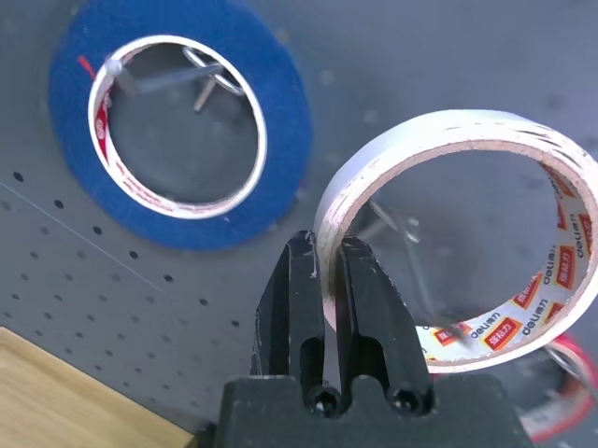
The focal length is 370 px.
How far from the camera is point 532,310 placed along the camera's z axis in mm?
139

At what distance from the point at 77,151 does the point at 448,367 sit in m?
0.190

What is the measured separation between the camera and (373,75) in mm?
155

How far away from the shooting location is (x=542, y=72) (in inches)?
5.71

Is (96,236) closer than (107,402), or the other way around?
(96,236)

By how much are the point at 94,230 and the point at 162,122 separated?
8.6cm

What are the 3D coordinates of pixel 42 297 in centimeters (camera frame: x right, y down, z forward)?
(-17.3, 5.1, 25.2)

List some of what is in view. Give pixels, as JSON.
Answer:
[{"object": "whitish tape ring", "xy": [448, 234]}]

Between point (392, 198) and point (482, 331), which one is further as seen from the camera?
point (392, 198)

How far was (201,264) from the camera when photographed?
0.709 feet

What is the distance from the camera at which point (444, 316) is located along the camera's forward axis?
0.209m

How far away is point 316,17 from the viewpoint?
14.8cm

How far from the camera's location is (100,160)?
0.575 feet

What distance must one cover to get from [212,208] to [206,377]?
14.6 cm

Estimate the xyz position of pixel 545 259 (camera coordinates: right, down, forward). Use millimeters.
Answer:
(124, 18, 183)

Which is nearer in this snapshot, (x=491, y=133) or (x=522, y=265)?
(x=491, y=133)

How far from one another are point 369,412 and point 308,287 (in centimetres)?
3.8

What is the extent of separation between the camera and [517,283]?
7.54 inches
